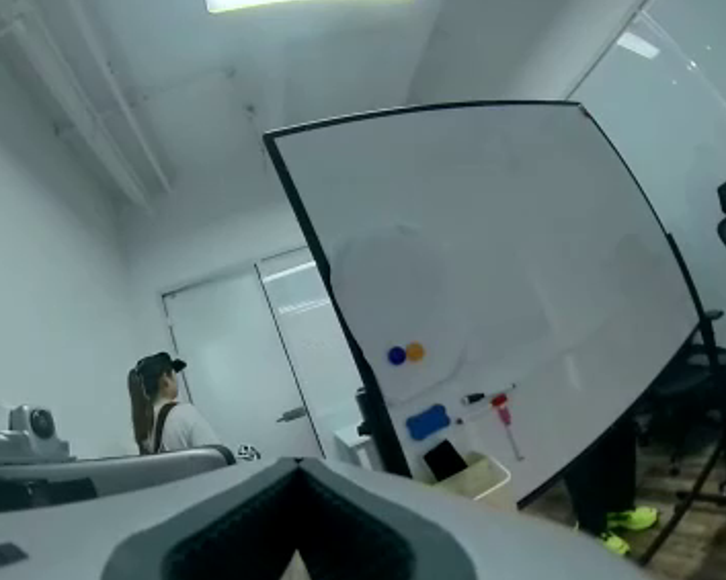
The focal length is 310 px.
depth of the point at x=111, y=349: 5.8 ft
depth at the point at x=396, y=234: 2.0 ft
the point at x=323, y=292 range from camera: 9.1 ft
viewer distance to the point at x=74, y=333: 4.5 ft
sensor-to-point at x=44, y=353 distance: 3.4 ft
